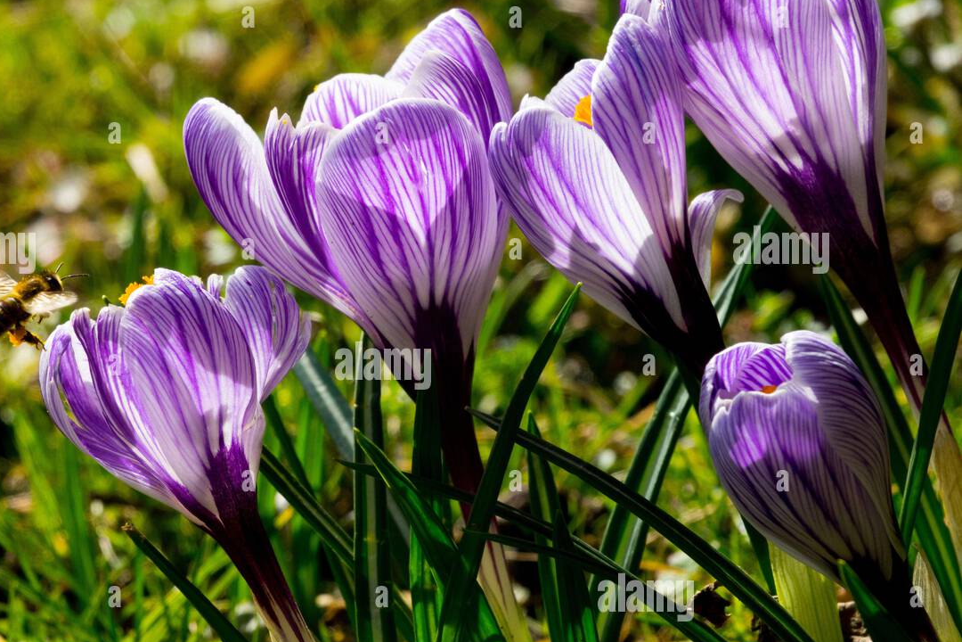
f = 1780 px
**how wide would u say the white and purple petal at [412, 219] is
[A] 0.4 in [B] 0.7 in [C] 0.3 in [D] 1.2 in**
D

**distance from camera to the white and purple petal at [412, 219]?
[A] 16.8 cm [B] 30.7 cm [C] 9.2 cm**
B

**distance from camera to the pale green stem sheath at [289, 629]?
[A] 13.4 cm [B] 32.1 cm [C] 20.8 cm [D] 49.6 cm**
B

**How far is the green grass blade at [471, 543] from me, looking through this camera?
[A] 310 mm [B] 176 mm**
A

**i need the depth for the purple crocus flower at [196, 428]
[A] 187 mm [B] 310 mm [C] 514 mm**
B

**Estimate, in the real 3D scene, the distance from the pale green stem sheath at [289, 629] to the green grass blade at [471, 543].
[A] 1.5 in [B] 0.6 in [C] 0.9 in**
A

